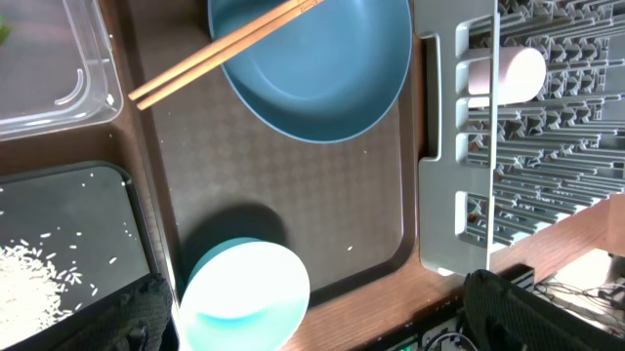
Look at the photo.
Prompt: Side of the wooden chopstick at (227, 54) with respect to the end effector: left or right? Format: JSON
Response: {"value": "left"}

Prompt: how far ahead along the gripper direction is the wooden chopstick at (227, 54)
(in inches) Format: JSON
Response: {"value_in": 7.0}

